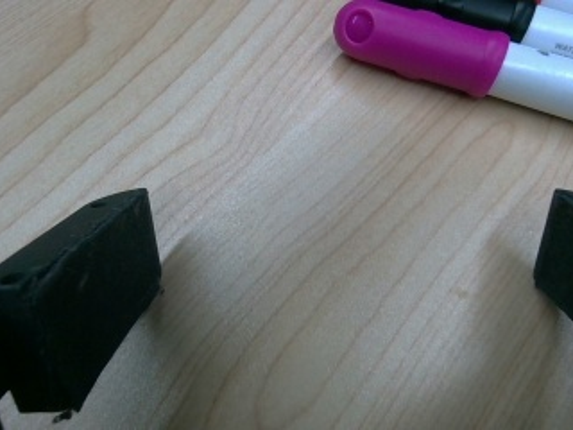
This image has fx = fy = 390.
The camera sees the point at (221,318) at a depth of 9.3 cm.
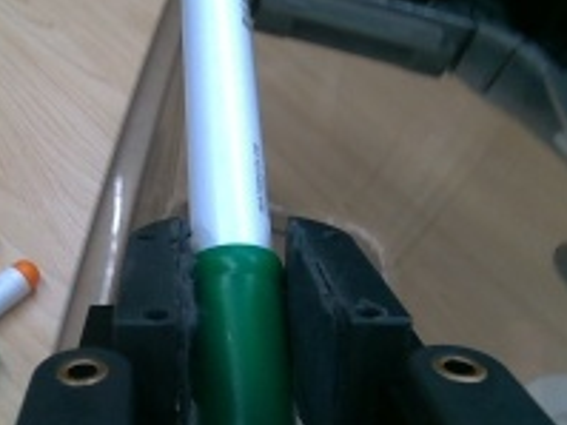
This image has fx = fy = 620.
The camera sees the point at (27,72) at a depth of 36.7 cm.
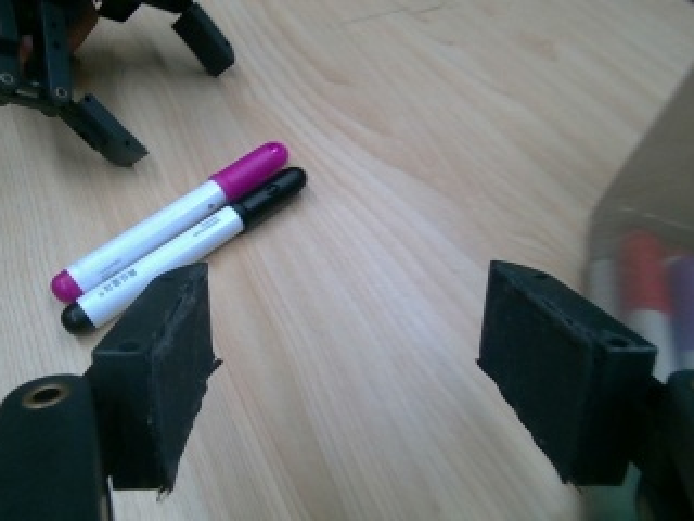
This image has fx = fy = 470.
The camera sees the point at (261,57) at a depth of 32.1 cm.
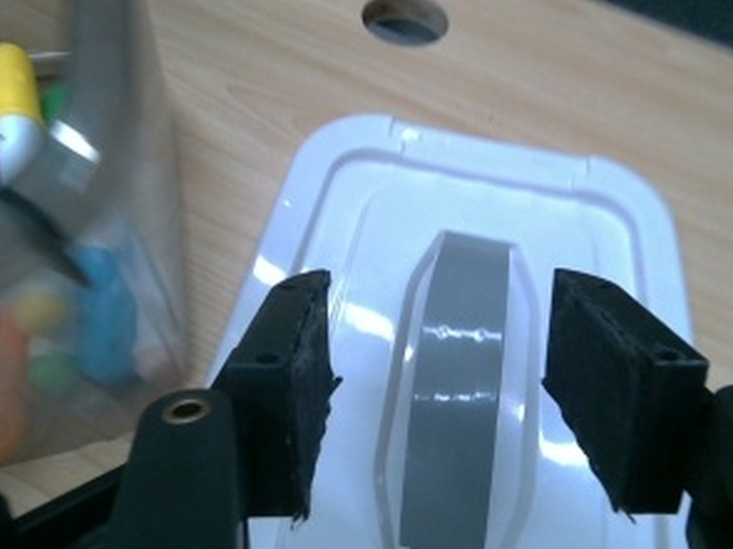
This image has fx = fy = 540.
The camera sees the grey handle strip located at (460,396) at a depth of 14.8 cm.
